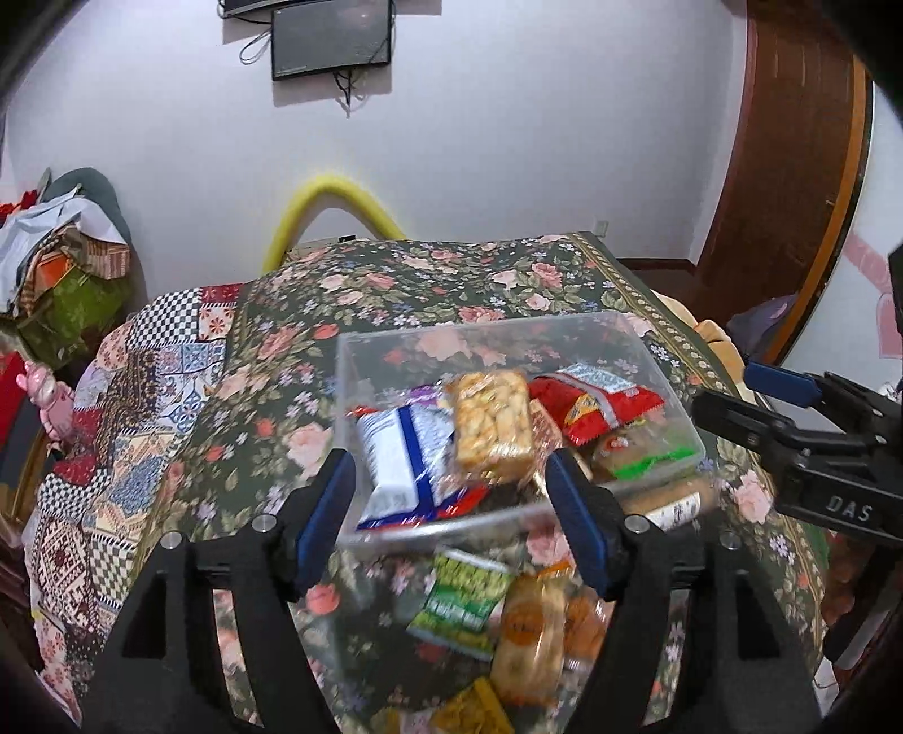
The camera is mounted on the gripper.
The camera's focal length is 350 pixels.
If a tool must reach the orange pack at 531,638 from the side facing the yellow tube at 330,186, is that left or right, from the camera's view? left
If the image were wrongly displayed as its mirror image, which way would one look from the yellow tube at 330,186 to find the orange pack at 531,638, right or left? left
